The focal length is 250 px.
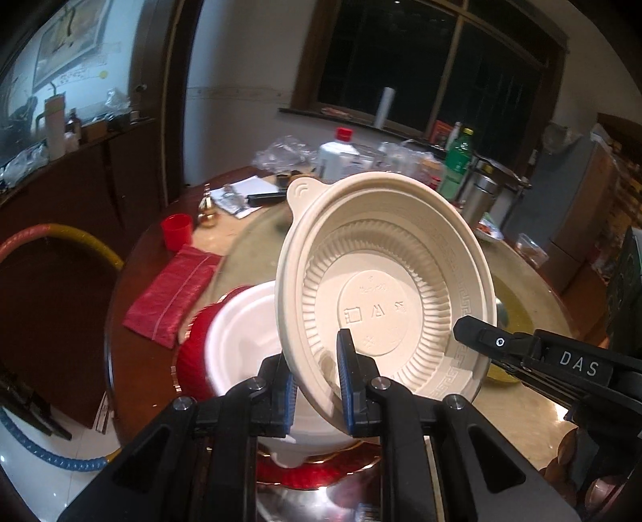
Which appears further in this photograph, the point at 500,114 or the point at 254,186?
the point at 500,114

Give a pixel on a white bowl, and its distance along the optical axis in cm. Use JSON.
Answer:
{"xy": [241, 341], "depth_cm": 17.3}

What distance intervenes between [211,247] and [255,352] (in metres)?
0.274

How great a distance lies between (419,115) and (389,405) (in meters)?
1.778

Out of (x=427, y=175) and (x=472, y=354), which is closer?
(x=472, y=354)

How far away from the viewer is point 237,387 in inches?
2.96

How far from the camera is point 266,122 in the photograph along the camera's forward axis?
4.496 ft

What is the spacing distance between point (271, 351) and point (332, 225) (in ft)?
0.389

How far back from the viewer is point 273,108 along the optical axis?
130.6 centimetres

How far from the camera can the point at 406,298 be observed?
16.0cm

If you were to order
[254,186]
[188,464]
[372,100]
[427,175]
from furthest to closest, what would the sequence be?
[372,100], [254,186], [427,175], [188,464]

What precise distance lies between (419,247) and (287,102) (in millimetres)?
1549

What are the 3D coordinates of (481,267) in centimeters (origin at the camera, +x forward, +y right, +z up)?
(14.0, 10.9, 0.3)

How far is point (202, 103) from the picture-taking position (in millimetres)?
1263

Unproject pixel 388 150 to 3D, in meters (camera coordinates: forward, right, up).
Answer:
(0.533, 0.169, 0.293)

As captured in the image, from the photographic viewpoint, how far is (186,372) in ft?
0.532

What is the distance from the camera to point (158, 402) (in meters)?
0.195

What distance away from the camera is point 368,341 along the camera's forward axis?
14.2 cm
